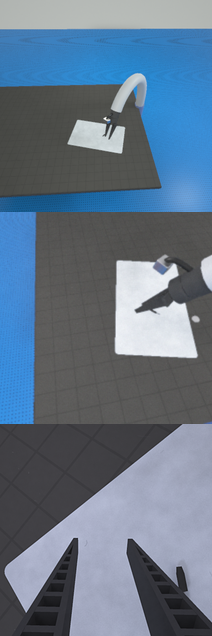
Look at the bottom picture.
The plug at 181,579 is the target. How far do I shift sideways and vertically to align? 7.8 cm to the right, 4.8 cm down
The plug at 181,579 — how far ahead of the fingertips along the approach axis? Roughly 2.4 cm
